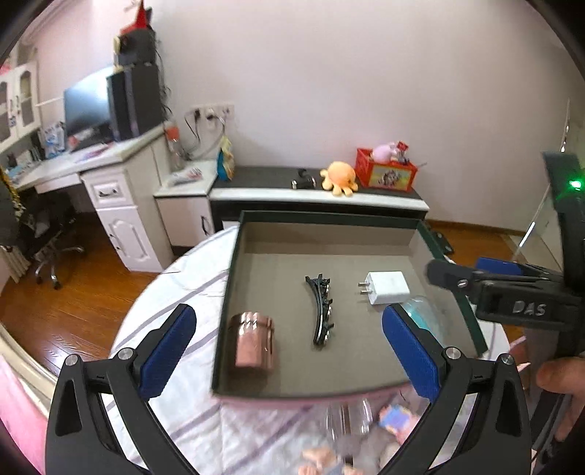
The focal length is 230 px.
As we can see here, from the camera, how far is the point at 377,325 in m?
0.241

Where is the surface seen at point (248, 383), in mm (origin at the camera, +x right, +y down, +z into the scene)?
(-38, 140, 186)

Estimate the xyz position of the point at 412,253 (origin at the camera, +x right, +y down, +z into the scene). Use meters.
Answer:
(0.208, 0.022, 0.332)

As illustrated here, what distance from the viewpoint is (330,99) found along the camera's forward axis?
1.052m

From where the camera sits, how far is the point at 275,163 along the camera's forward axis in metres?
1.307

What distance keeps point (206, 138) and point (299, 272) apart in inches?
46.46

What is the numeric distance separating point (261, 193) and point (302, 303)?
87.0 centimetres

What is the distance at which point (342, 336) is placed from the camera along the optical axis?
23.2 cm

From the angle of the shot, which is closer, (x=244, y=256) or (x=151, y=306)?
(x=151, y=306)

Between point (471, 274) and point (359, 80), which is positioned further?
point (359, 80)

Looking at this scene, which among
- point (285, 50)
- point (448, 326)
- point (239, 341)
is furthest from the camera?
point (285, 50)

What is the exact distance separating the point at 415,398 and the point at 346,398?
10.2 centimetres

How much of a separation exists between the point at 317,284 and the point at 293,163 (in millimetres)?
1159

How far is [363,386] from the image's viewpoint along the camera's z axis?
18.7 centimetres

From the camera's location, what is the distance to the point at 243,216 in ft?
0.984

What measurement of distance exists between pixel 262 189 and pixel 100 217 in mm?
870

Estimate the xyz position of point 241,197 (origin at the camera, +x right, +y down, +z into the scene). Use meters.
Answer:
(-0.215, -0.200, 1.032)

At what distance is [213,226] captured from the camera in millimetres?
1134

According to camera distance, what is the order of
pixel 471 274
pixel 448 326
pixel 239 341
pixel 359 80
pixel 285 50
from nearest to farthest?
1. pixel 471 274
2. pixel 239 341
3. pixel 448 326
4. pixel 285 50
5. pixel 359 80

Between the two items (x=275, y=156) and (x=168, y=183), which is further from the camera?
(x=275, y=156)

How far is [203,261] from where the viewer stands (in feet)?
1.011

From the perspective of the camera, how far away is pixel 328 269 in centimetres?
30.7

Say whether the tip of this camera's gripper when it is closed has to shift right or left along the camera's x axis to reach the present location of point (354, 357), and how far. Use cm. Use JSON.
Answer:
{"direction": "right", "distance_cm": 7.2}

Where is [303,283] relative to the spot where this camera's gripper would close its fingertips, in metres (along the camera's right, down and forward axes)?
(0.021, 0.021, 0.157)

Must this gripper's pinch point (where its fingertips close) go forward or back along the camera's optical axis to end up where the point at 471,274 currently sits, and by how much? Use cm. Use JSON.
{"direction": "back", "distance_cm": 2.7}

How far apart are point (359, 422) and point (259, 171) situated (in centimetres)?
125.3

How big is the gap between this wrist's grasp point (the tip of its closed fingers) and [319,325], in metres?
0.119
